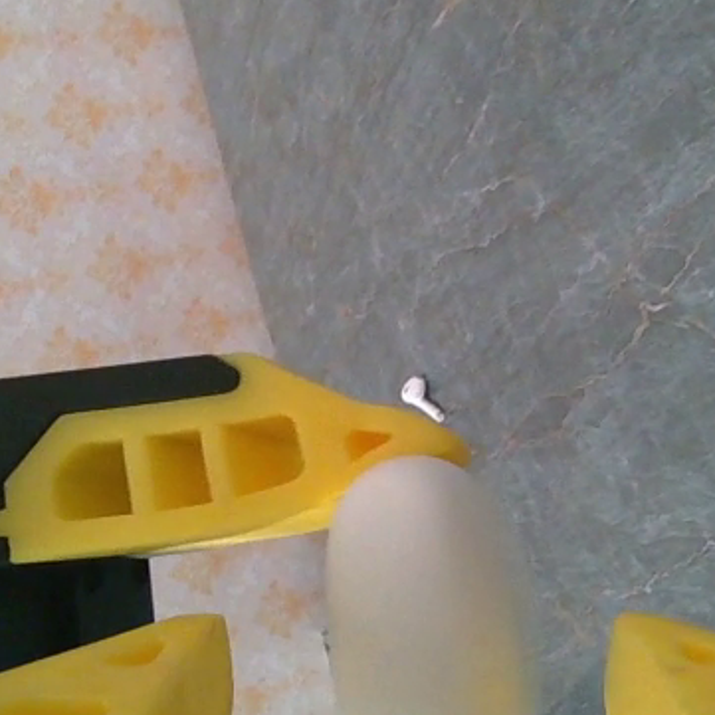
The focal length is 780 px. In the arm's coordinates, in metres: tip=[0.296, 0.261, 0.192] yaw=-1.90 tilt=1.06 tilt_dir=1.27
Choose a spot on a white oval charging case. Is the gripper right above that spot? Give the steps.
White oval charging case: at (428, 650)
Spot straight below the gripper: (419, 649)
Error right in the image: about 0.005 m
Error up in the image: about 0.005 m
Image right, in the arm's axes = (cos(yaw), sin(yaw)) = (cos(-1.90), sin(-1.90)) = (-0.323, -0.946)
Image up, in the arm's axes = (-sin(yaw), cos(yaw)) = (0.946, -0.323)
Move = error right * image right + error up * image up = 0.005 * (-0.323, -0.946) + 0.005 * (0.946, -0.323) = (0.003, -0.006) m
New position = tip + move = (0.296, 0.261) + (0.003, -0.006) = (0.299, 0.255) m
Distance to move = sqrt(0.003^2 + (-0.006)^2) = 0.007 m
Lined up (within 0.02 m)? 0.007 < 0.02, so yes
